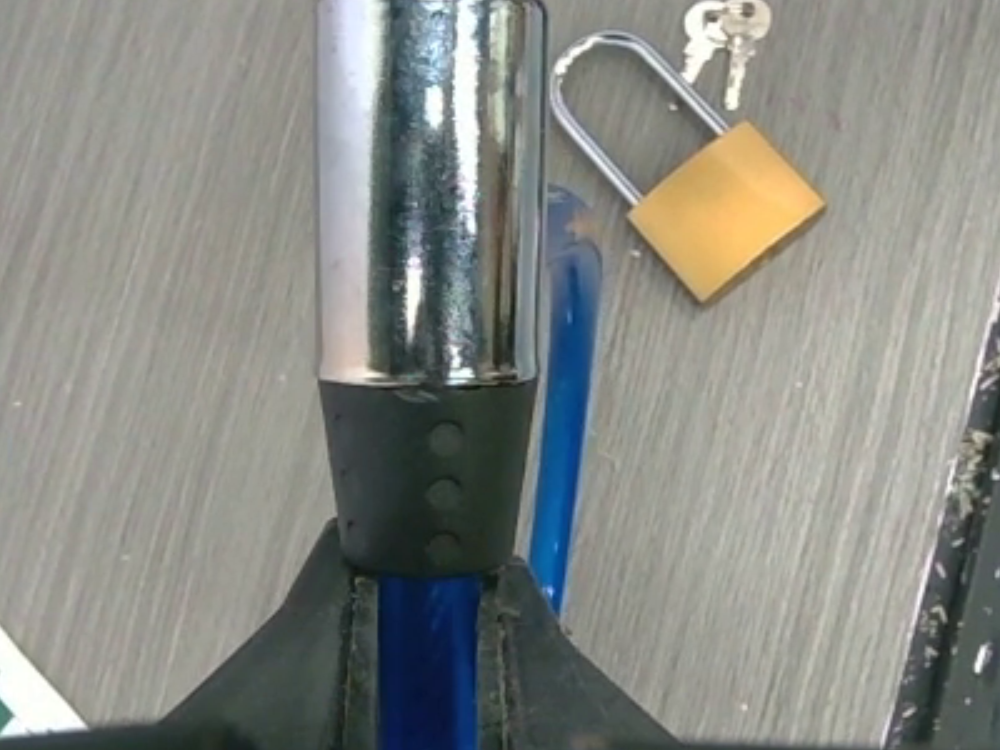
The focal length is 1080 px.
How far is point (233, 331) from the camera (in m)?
0.44
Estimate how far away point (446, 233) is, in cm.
10.4
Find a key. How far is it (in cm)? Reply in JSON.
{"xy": [743, 21], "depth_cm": 41.3}
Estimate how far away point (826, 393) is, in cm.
38.6
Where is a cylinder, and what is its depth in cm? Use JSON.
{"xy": [433, 43], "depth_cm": 10.1}
